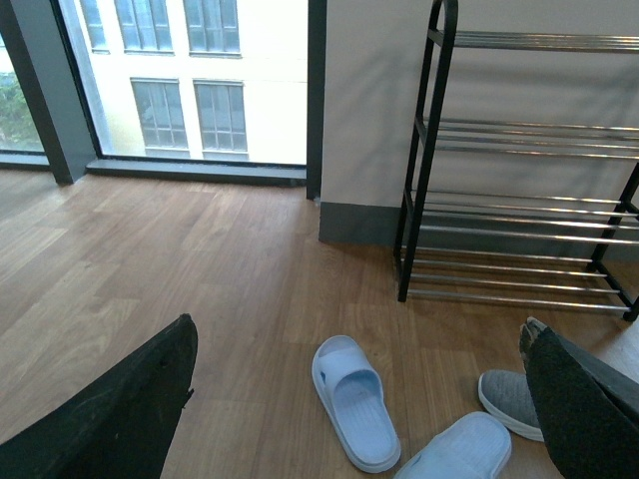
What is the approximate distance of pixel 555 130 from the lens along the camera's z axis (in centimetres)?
7.8

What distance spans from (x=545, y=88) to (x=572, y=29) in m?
0.010

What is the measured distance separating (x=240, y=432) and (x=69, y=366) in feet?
0.103

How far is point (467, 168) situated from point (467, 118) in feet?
0.037

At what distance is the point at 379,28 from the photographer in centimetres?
7.1

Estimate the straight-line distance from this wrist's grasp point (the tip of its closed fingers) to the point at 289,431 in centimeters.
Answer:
4.8

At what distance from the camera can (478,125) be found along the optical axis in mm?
77

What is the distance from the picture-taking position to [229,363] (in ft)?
0.217

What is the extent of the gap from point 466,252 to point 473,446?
4.9cm

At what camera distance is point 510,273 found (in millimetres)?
89

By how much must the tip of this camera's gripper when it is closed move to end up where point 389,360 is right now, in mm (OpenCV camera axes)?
(3, -2, -35)

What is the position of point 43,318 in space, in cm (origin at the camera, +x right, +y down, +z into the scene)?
(-5.1, 1.4, 7.3)

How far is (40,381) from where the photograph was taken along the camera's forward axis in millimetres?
62

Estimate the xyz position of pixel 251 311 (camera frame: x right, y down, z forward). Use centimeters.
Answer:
(-1.3, 1.3, 7.6)

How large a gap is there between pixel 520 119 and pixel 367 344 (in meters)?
0.053

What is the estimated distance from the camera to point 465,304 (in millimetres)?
80

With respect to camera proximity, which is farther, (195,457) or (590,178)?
(590,178)

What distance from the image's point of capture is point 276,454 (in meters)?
0.053

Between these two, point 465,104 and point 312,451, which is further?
point 465,104

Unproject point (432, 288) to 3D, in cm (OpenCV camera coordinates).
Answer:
(2.4, 0.9, 8.3)

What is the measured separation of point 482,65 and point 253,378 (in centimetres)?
6.9

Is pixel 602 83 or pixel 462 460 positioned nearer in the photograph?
pixel 462 460

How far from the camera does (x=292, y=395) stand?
0.061 metres

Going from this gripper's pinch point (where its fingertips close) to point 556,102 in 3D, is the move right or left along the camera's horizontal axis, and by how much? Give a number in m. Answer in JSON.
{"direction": "right", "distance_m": 0.036}
